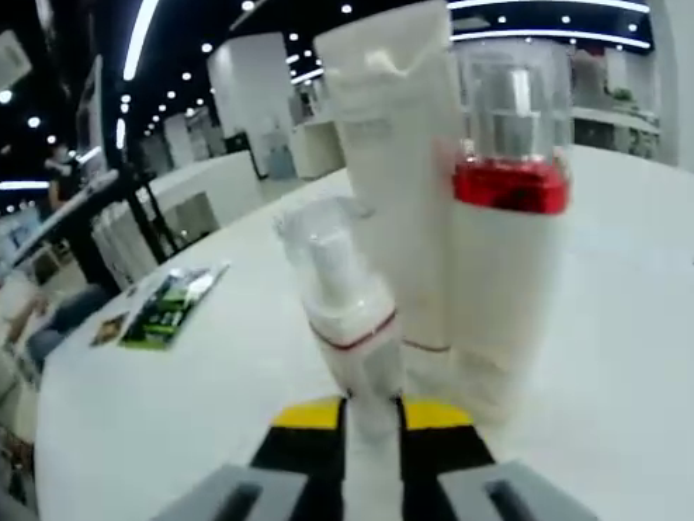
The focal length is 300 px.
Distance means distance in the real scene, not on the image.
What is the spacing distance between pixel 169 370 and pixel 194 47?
5.14m

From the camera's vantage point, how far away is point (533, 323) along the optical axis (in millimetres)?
85

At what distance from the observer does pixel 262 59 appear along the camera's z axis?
369.7 cm

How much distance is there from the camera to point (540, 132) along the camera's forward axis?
64 millimetres

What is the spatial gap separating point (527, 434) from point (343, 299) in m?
0.12

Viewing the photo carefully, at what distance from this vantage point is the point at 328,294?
91 millimetres

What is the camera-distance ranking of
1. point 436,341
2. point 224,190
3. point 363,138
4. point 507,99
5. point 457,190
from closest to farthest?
point 507,99
point 457,190
point 363,138
point 436,341
point 224,190

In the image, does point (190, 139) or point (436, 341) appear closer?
point (436, 341)

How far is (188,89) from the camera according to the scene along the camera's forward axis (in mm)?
4200

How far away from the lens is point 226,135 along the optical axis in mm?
4318

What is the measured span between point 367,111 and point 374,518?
6.93 inches

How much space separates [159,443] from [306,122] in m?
3.57

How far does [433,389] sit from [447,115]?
14.0cm

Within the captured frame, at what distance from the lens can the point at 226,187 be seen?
179.3cm

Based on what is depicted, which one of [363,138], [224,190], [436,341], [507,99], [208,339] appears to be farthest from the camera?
[224,190]

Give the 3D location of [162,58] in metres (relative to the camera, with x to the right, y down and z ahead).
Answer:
(-2.938, -3.106, 3.043)

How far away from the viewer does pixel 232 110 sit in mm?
3925

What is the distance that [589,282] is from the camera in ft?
0.60

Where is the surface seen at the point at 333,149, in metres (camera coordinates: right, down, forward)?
(-0.187, -1.417, 3.574)

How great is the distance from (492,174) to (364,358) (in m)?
0.07

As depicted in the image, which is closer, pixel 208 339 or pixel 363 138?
pixel 363 138

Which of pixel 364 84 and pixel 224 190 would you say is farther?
pixel 224 190

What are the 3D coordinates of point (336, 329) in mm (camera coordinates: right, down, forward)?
(-4, 22, 92)
